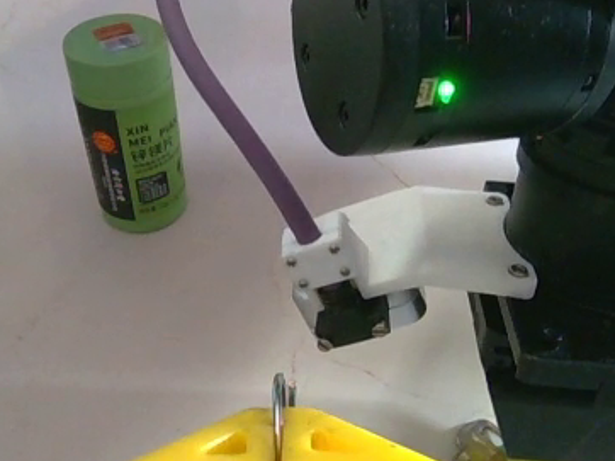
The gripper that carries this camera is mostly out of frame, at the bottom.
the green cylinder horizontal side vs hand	left
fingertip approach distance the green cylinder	0.233 m
